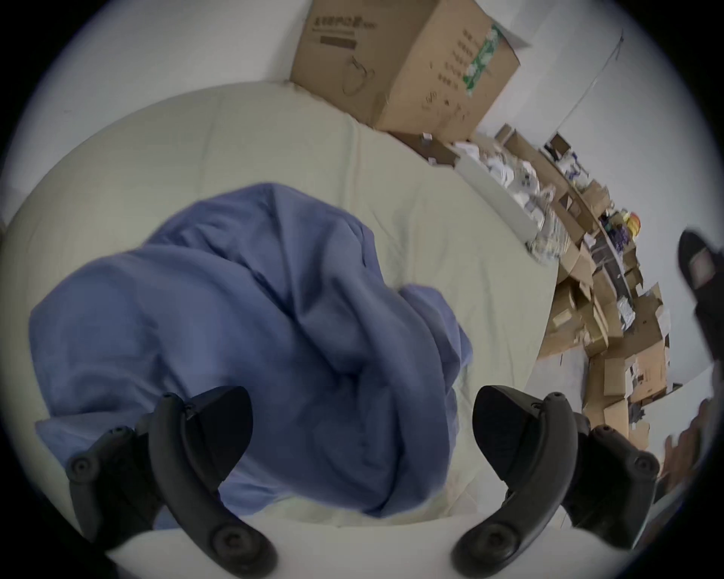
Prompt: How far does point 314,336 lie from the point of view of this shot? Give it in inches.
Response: 5.9 in

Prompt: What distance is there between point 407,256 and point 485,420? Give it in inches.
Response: 8.2 in

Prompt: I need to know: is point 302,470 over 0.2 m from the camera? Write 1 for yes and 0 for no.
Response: 0

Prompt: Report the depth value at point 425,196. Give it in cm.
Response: 34.7 cm

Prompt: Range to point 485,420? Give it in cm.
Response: 7.2 cm

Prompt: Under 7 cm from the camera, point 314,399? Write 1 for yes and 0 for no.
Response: 0

